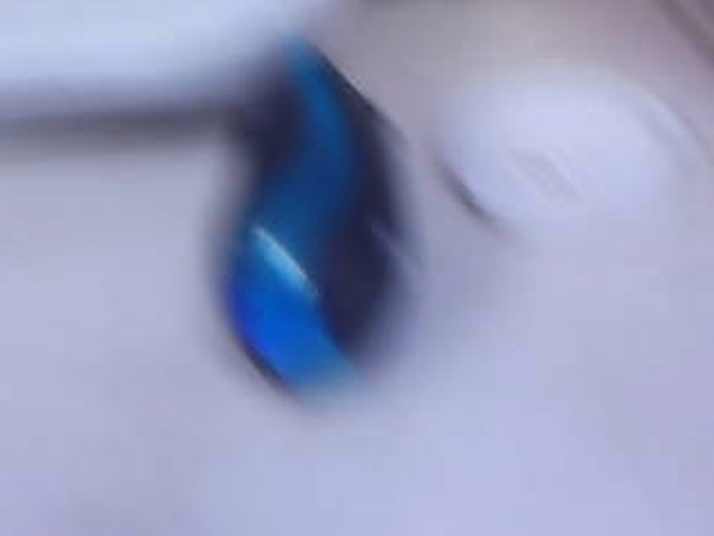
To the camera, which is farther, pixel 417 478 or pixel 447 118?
pixel 447 118

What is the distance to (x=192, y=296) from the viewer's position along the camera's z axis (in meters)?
0.298

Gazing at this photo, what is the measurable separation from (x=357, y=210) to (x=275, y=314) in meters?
0.033

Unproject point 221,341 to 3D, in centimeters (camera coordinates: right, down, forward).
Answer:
(-3.8, 2.1, 28.6)

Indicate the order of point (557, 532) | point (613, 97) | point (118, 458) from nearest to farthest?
1. point (557, 532)
2. point (118, 458)
3. point (613, 97)

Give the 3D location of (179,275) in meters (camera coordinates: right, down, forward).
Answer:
(-0.053, 0.003, 0.305)

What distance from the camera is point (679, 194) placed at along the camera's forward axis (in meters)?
0.304

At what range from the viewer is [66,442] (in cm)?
26.8

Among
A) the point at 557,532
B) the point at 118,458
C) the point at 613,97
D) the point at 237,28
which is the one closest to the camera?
the point at 557,532

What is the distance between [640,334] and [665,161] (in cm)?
6.3

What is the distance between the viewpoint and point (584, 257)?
294 millimetres

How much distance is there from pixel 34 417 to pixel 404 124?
15.1cm

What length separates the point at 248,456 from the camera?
0.261m

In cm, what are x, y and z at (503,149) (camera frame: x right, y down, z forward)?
(4.5, -3.7, 32.3)

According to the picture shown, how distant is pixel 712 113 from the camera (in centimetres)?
32.7

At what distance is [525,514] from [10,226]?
0.186m

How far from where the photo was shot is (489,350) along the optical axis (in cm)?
27.6

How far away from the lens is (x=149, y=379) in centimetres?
27.9

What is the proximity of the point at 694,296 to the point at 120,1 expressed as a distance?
0.185 metres

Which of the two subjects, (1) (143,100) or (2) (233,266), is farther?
(1) (143,100)

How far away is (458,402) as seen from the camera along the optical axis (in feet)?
0.872

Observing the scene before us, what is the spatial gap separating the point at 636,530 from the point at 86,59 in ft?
0.626

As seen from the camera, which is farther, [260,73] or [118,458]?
[260,73]
